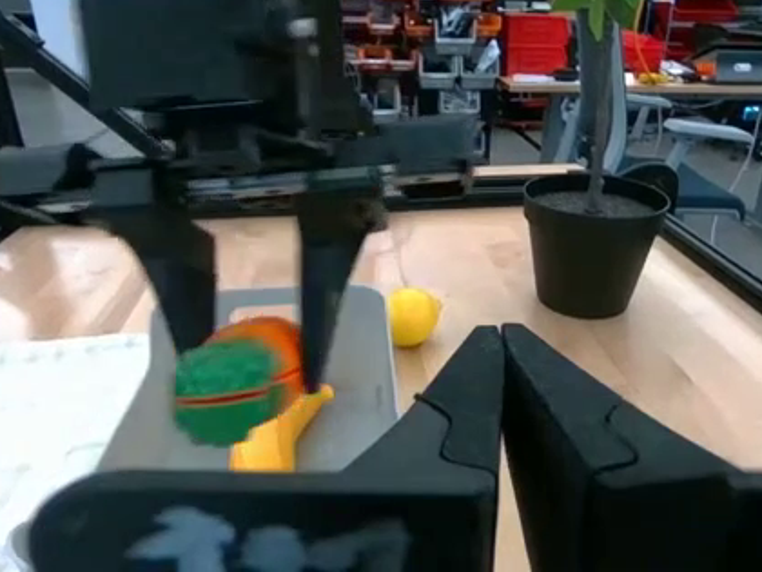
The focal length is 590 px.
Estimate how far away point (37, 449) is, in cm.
32.6
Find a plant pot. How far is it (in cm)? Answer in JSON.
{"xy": [592, 247], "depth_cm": 45.6}
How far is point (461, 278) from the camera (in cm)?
55.8
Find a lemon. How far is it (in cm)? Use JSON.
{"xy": [414, 307], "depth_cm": 43.7}
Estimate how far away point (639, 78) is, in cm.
240.2
